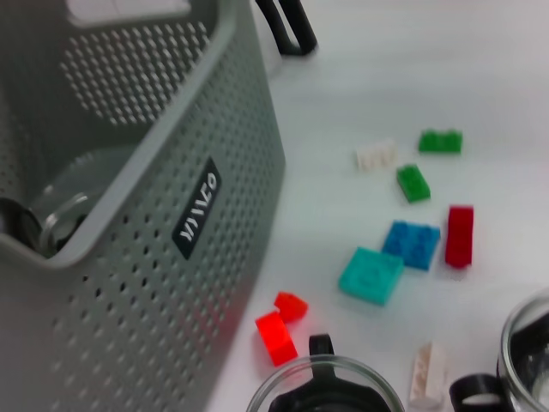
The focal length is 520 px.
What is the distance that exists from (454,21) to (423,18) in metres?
0.036

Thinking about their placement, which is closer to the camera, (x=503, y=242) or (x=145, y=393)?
(x=145, y=393)

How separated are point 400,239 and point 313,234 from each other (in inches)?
2.56

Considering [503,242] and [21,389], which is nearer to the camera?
[21,389]

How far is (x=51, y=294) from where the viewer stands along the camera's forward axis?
0.189 m

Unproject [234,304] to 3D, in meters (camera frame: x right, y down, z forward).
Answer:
(-0.021, 0.058, 0.322)

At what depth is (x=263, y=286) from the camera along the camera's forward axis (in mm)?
362

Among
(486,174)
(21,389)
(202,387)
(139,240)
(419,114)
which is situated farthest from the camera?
(419,114)

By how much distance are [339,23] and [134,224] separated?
48.0 centimetres

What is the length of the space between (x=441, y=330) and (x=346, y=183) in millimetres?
148

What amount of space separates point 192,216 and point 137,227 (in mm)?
45

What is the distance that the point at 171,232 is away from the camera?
0.253 m

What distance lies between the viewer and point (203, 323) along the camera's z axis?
28.7 cm

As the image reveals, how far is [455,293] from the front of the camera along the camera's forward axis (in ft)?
1.056

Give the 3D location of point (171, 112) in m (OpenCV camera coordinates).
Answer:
(-0.046, -0.045, 0.246)

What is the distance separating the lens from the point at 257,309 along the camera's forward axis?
350 millimetres

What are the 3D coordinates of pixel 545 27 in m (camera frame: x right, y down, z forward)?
(0.271, -0.180, 0.517)

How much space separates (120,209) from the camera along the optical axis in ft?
0.709

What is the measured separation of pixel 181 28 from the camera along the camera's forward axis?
0.414m

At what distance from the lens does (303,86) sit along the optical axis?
54.1 centimetres

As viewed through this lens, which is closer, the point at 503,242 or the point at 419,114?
the point at 503,242

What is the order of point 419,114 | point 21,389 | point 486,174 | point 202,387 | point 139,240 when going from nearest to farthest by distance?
point 21,389 < point 139,240 < point 202,387 < point 486,174 < point 419,114

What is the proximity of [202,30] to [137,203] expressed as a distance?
22.8 cm
